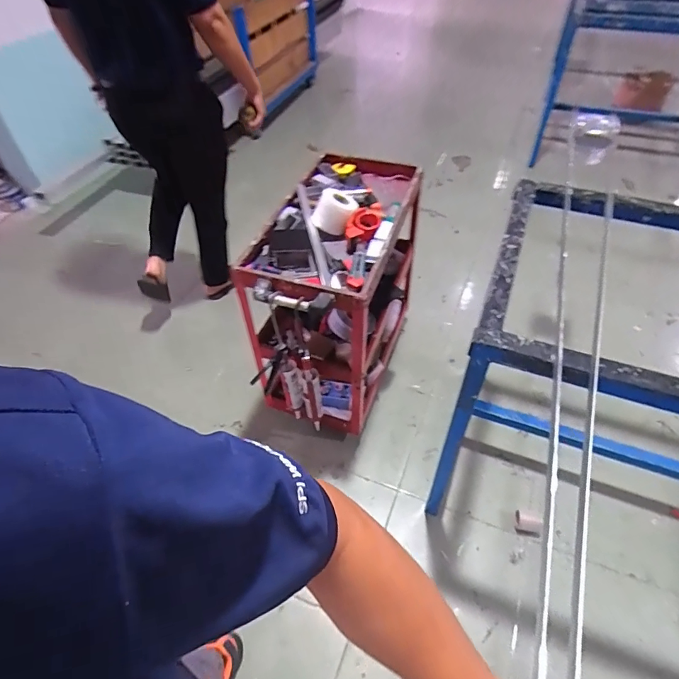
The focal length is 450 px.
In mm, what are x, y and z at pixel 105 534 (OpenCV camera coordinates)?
(-76, 64, 146)

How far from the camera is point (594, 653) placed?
1162mm

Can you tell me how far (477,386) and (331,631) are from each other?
31.91 inches

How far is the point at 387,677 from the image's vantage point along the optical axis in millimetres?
1138

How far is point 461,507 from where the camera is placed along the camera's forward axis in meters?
1.425

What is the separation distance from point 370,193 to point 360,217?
12.8 cm

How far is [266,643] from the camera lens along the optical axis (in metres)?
1.165

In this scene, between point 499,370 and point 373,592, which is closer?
point 373,592

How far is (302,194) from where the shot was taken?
4.645 feet

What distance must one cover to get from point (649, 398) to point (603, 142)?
0.912m

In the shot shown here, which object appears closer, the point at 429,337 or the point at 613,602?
the point at 613,602

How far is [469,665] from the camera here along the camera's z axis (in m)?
0.351

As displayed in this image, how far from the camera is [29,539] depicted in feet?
0.430

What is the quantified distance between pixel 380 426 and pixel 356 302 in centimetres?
74.7

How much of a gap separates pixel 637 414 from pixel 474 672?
62.52 inches

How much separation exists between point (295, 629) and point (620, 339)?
72.30 inches

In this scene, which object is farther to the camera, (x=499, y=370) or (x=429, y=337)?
(x=429, y=337)

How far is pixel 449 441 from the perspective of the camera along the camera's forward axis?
111.7 centimetres

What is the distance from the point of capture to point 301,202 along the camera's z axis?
142.5 cm

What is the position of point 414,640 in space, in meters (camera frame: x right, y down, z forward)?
(0.058, 0.234, 0.346)

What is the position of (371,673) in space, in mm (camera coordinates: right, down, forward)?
(82, 867, 1156)

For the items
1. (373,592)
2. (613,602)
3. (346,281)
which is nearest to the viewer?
(373,592)

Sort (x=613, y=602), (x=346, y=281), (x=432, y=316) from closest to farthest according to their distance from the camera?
(x=346, y=281) → (x=613, y=602) → (x=432, y=316)
